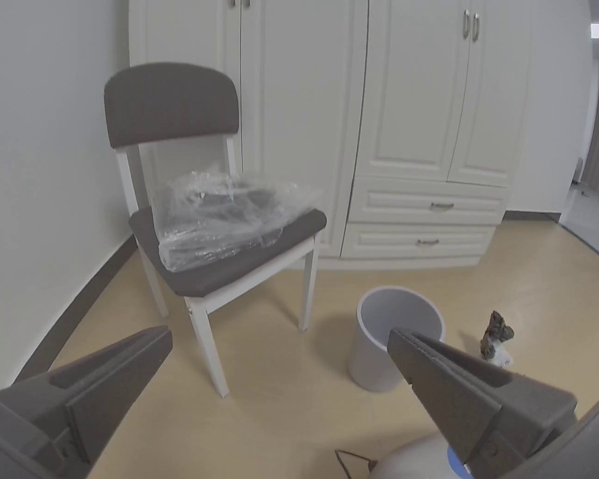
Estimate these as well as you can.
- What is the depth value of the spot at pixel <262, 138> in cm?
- about 74.9 cm
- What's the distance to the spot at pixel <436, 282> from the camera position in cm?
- about 103.8 cm
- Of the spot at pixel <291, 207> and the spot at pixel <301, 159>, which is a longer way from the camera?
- the spot at pixel <301, 159>
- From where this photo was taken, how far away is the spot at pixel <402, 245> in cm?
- about 102.4 cm
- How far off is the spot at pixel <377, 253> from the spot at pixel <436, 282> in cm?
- about 32.6 cm
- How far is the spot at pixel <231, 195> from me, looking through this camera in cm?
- about 57.5 cm
